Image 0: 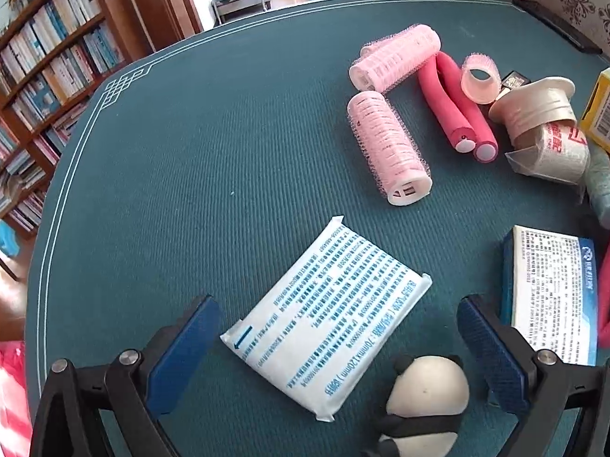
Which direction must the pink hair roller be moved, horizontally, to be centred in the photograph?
left
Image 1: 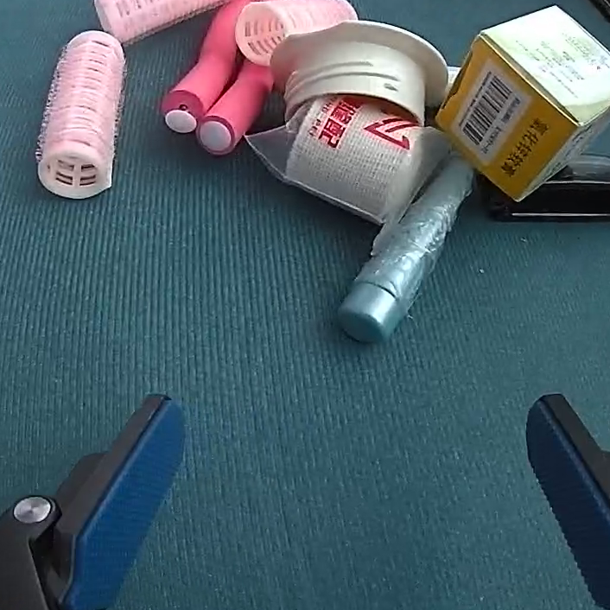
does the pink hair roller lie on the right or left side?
left
